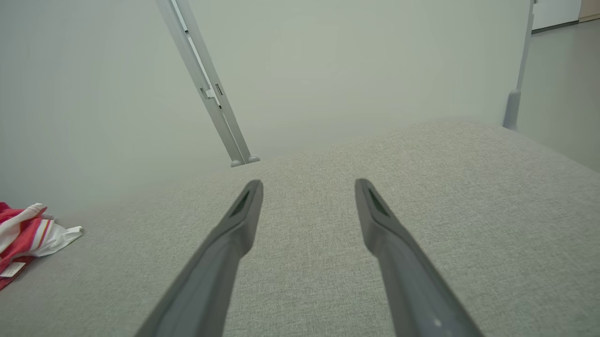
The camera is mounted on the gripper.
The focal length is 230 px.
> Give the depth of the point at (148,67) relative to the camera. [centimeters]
68.4 cm
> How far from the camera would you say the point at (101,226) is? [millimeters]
416 mm
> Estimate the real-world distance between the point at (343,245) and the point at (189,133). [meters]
0.725 m
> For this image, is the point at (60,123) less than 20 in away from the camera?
no
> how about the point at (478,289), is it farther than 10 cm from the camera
yes
